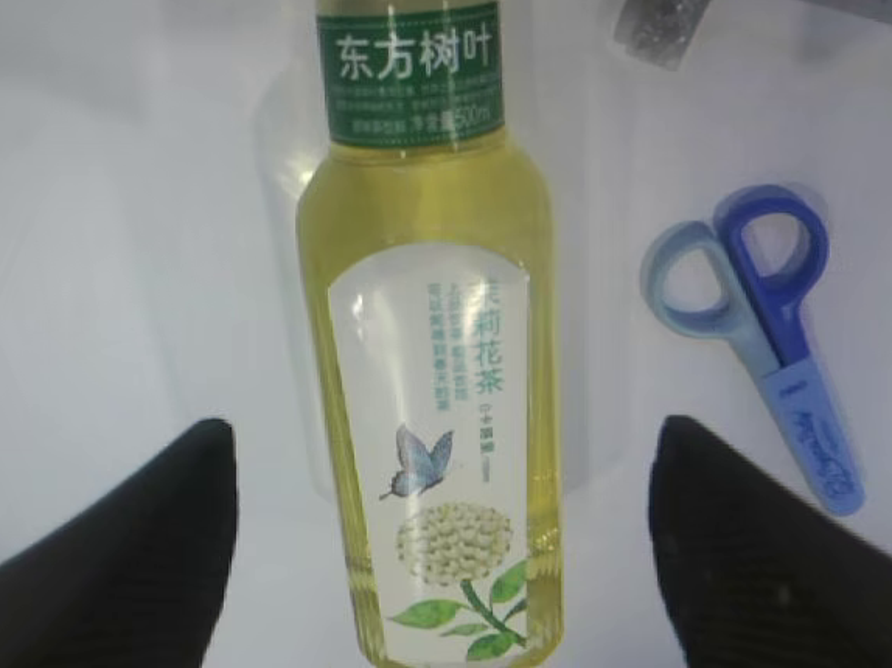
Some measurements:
is it lined up with the bottle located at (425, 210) within 15 mm or not
Answer in JSON.

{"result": false}

is it lined up with the scissors within 50 mm or not
Answer in JSON.

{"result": false}

how far ahead of the gripper tips is the bottle along its axis
(Unit: millimetres) Answer in JSON.

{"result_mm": 51}

